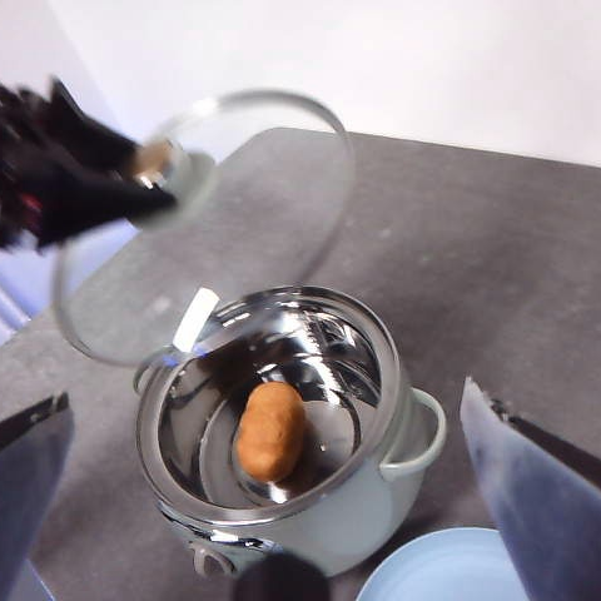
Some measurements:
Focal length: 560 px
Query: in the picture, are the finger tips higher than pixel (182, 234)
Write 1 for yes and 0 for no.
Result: 0
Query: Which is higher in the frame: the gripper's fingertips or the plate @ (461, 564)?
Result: The gripper's fingertips
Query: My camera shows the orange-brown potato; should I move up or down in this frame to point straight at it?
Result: Down
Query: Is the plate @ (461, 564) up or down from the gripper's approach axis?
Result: Down
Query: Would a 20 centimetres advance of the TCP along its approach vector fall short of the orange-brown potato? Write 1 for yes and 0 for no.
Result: 1
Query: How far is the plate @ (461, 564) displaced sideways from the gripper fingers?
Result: Right by 15.1 centimetres
